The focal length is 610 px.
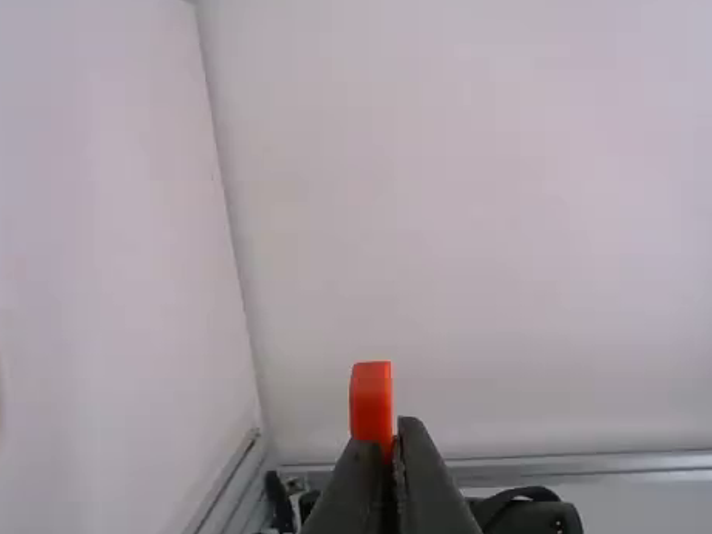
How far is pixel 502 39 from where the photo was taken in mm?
849

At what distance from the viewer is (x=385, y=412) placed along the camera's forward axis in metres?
0.081

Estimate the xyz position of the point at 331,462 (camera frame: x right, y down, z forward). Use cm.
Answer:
(-4.1, 33.1, 104.5)

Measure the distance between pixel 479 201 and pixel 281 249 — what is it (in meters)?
0.324

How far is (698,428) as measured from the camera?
92.7 cm

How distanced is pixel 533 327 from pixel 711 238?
11.52 inches

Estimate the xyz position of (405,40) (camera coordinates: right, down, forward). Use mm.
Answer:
(74, -335, 873)

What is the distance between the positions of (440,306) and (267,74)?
1.478 feet

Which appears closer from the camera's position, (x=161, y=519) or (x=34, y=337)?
(x=34, y=337)

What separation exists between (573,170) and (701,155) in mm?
181

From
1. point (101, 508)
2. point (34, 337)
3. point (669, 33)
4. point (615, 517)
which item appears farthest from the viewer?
point (615, 517)

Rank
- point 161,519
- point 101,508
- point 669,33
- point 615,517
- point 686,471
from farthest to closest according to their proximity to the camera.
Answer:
point 615,517
point 686,471
point 669,33
point 161,519
point 101,508

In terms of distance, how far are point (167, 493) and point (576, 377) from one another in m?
0.617

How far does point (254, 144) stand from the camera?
951 millimetres

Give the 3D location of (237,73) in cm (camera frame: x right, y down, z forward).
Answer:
(-18.3, -30.1, 92.8)

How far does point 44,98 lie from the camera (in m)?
0.564

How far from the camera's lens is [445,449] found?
1013 millimetres

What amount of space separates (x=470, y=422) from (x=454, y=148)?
44.5 centimetres

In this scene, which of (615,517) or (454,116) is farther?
(615,517)

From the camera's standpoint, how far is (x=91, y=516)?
592mm

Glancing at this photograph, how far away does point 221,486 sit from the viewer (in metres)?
0.847

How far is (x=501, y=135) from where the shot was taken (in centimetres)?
88.1

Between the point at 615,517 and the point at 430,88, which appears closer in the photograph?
the point at 430,88
